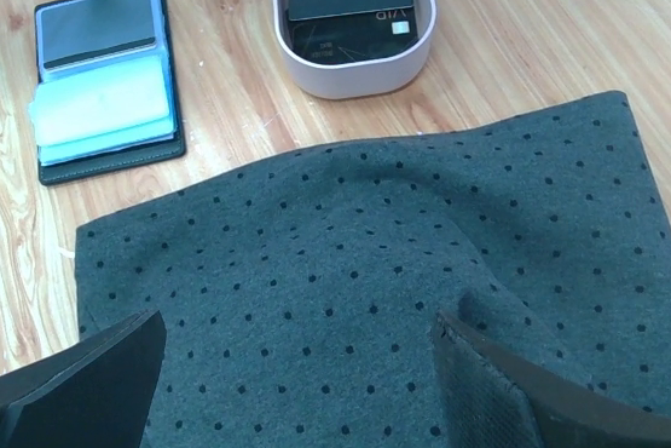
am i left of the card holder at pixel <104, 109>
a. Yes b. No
b
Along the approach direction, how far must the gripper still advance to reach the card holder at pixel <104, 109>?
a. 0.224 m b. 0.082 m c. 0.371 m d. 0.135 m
a
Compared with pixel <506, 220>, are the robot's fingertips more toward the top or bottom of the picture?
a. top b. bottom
b
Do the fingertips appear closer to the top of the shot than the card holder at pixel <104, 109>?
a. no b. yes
a
